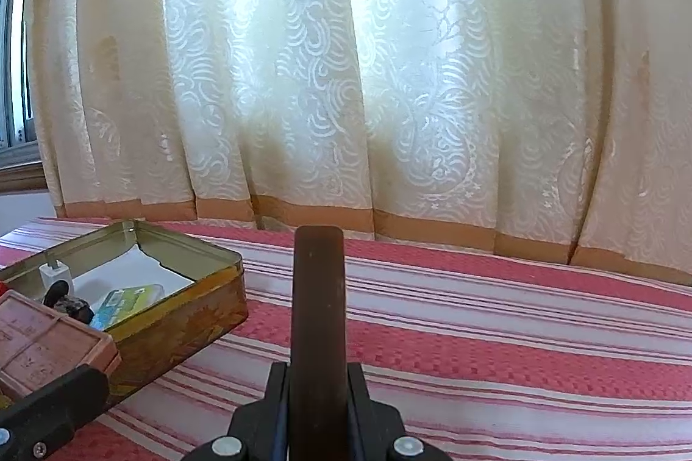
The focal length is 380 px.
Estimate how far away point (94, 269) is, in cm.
36.1
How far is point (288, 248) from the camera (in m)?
0.435
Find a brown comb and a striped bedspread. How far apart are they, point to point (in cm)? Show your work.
Brown comb: pixel (319, 386), depth: about 10.0 cm
Striped bedspread: pixel (617, 384), depth: about 20.9 cm
Gap across the image: about 24.0 cm
Depth gap = 20.9 - 10.0 = 10.9 cm
Straight-line distance = sqrt(gap across the image^2 + depth gap^2) = sqrt(24.0^2 + 10.9^2) = 26.4 cm
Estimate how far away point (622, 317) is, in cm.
28.8
